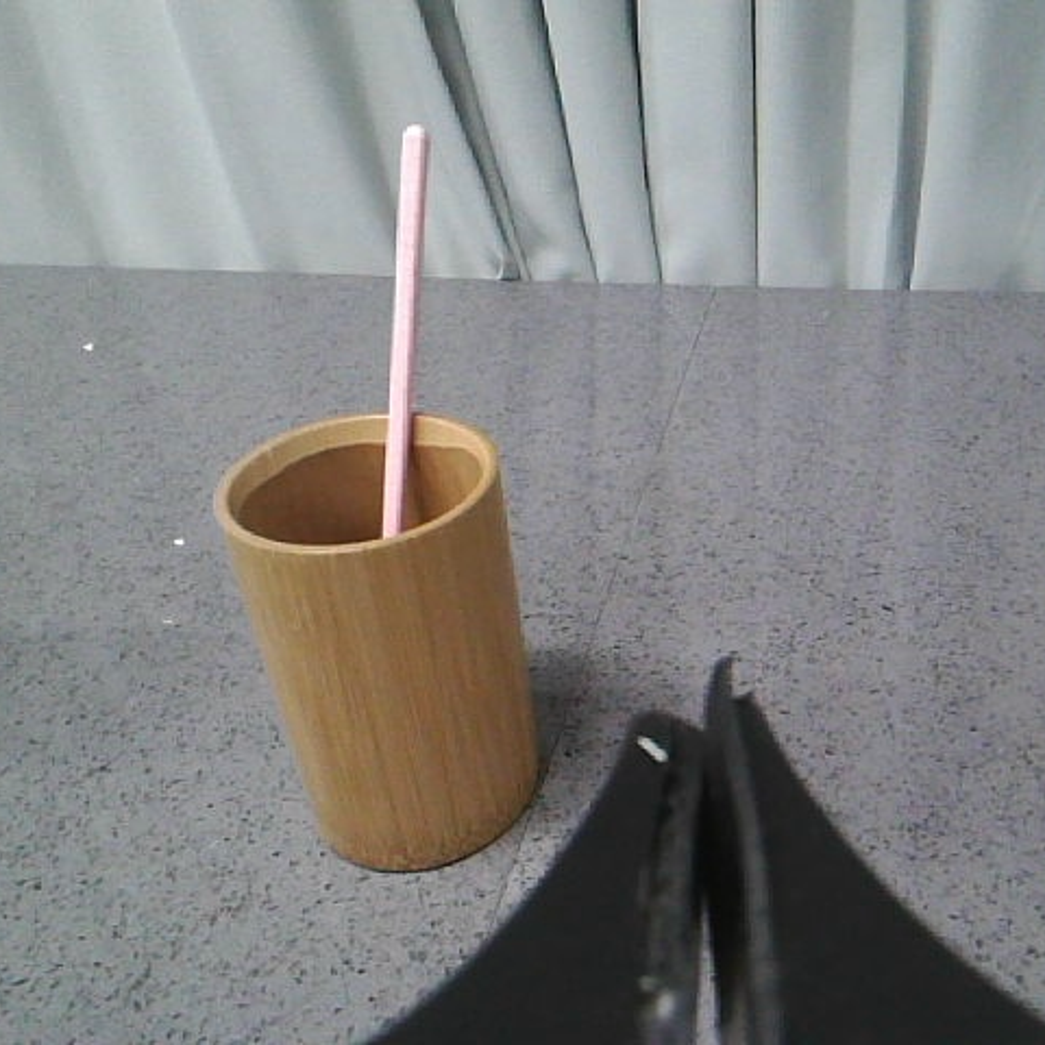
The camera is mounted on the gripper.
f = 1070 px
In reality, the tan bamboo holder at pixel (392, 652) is 3.0 inches wide.
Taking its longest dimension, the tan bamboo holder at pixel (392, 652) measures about 5.9 inches.
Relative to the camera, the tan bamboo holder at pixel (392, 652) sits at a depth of 12.2 inches.
